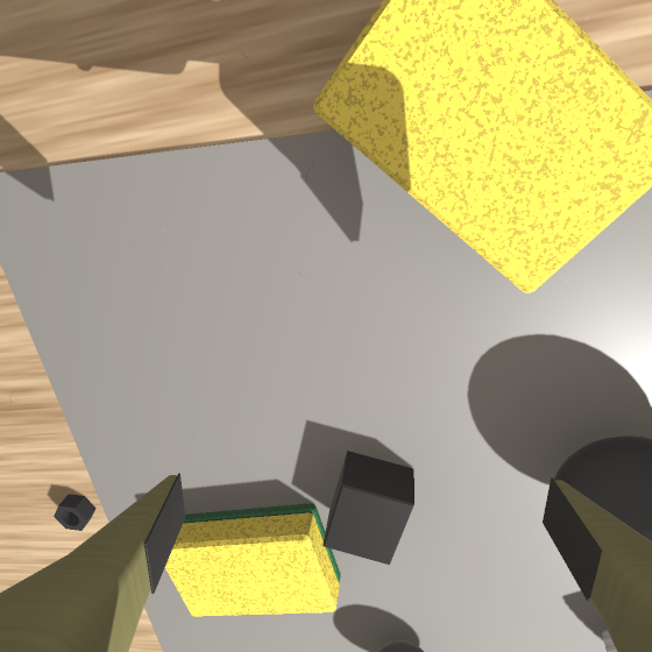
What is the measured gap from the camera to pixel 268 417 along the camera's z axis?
247 millimetres

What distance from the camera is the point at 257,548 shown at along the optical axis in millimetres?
255

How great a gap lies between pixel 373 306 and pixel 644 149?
111 millimetres

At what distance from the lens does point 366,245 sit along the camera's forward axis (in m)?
0.200

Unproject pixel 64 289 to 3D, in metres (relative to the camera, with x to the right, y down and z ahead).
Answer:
(-0.127, -0.018, 0.233)

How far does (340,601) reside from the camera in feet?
0.986

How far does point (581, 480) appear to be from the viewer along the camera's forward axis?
0.191m

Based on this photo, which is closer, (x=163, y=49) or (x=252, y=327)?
(x=163, y=49)

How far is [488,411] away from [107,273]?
19.1 centimetres

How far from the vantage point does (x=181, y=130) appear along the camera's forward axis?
0.194m

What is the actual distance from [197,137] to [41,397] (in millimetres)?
175

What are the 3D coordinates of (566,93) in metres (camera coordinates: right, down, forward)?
(0.071, -0.068, 0.141)

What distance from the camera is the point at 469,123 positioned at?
0.148m

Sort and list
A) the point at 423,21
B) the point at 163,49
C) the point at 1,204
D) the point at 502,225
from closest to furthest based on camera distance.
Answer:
the point at 423,21
the point at 502,225
the point at 163,49
the point at 1,204

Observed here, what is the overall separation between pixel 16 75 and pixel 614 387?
28.4cm

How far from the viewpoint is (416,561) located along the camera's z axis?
275mm

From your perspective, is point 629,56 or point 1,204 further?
point 1,204
